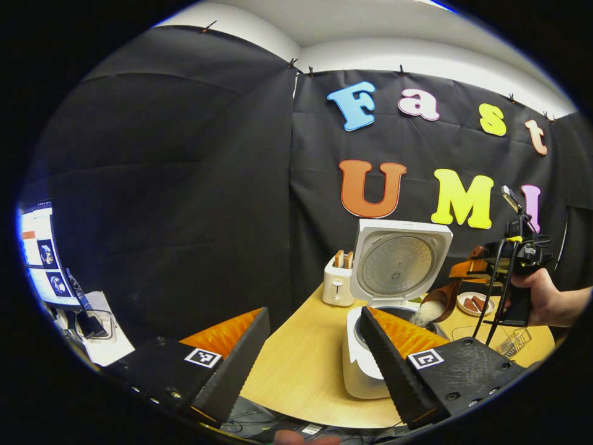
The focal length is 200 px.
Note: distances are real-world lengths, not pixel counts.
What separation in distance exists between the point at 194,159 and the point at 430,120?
103.8 centimetres

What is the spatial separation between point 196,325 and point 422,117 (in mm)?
1472

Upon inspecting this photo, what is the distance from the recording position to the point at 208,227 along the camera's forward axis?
67.5 cm

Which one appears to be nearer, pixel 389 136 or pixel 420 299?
pixel 420 299

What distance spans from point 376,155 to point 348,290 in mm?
674

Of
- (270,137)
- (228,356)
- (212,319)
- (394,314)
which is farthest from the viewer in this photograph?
(270,137)

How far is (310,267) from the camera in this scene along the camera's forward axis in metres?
0.979

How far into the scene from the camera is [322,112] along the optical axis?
854mm

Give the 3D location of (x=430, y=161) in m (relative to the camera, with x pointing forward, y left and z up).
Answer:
(0.708, -0.603, 0.325)

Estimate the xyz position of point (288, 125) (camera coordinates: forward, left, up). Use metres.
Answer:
(0.865, 0.056, 0.543)

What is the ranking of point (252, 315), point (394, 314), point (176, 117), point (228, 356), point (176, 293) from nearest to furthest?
point (228, 356)
point (252, 315)
point (394, 314)
point (176, 117)
point (176, 293)

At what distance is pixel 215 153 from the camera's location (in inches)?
25.46

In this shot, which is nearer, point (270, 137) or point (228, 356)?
point (228, 356)

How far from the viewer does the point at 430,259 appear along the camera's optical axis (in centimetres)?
35.7

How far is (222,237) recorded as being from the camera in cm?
71.9

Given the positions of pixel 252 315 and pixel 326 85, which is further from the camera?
pixel 326 85

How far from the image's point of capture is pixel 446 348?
5.3 cm

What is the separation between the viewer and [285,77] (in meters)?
0.777

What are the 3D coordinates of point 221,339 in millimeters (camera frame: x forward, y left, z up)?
(91, 47, -76)

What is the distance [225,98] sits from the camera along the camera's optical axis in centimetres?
60.0

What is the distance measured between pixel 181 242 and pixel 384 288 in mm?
650

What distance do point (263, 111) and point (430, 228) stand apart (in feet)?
2.728

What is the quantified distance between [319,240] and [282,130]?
0.628 meters
